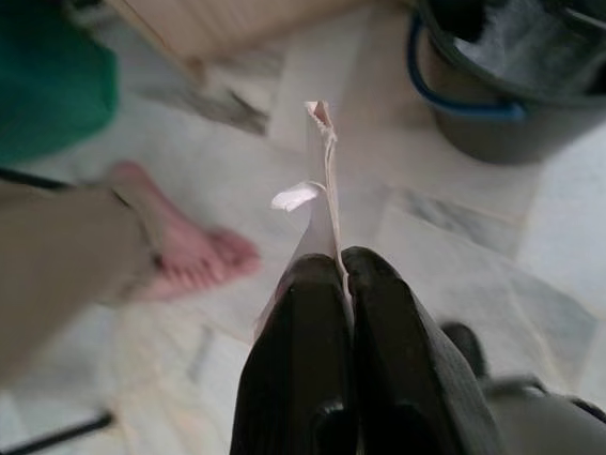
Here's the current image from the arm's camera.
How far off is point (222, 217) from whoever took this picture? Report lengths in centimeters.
The camera is 73.0cm from point (222, 217).

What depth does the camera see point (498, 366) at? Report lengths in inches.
That's 22.8in.

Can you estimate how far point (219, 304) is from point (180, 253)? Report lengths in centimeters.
Roughly 11.7cm.

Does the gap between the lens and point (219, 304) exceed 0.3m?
yep

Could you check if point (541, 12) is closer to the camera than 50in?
yep

